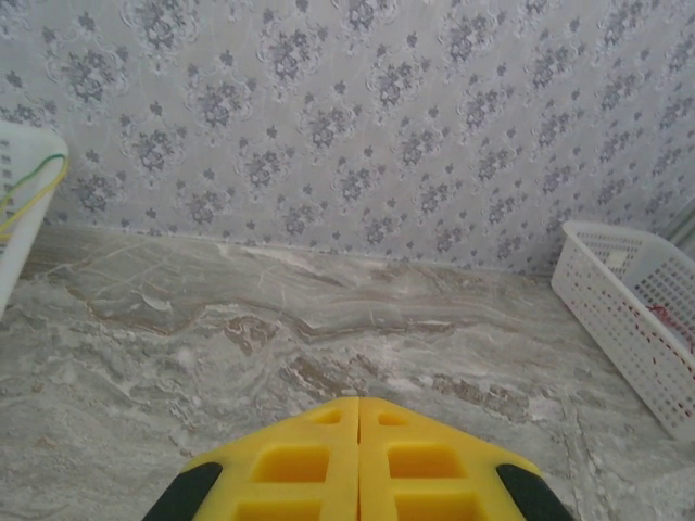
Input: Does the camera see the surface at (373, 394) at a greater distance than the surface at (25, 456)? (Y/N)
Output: Y
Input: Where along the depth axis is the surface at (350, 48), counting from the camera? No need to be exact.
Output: The camera sees the surface at (350, 48) at a depth of 42 cm.
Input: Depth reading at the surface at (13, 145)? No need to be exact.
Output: In this image, the depth of the surface at (13, 145) is roughly 39 cm.
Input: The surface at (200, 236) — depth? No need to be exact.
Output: The depth of the surface at (200, 236) is 53 cm.
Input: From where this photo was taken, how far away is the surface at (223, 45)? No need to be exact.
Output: Relative to the camera, the surface at (223, 45) sits at a depth of 40 cm.
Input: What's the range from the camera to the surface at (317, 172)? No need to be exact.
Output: The surface at (317, 172) sits 51 cm from the camera.
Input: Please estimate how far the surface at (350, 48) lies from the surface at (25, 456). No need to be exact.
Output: The distance separating the surface at (350, 48) and the surface at (25, 456) is roughly 43 cm.
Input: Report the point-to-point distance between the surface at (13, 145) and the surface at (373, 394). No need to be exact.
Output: In the real scene, the surface at (13, 145) and the surface at (373, 394) are separated by 41 cm, point to point.
